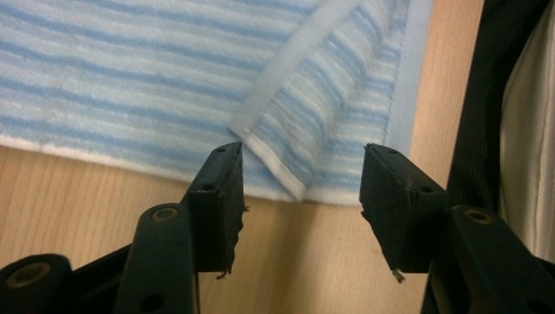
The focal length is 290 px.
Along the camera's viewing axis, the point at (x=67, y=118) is 16.7 centimeters out.
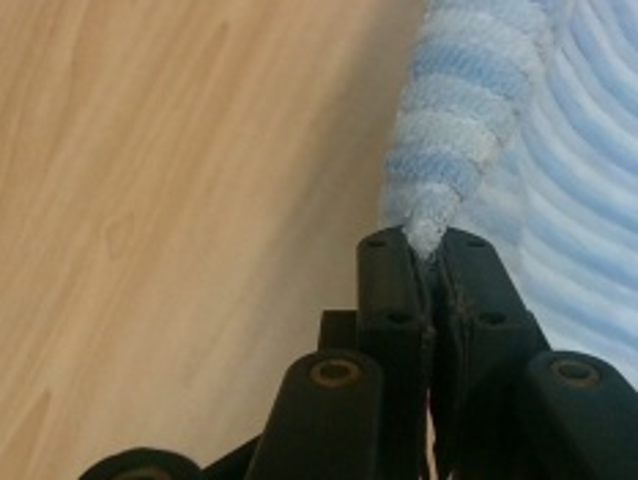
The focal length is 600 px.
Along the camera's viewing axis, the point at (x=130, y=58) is 28.0 centimeters out.
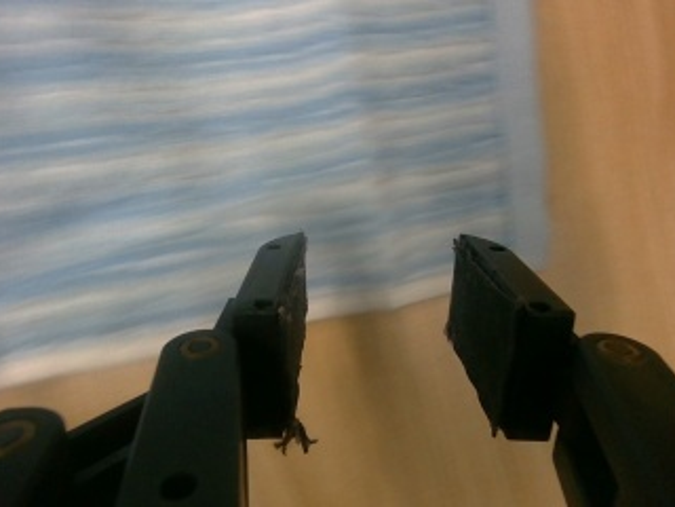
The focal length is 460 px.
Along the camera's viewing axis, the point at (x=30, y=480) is 4.8 centimeters out.
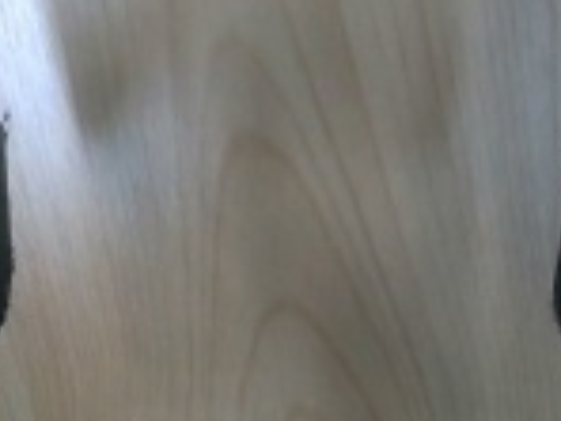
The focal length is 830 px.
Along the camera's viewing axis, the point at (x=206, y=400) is 14.8 centimeters out.
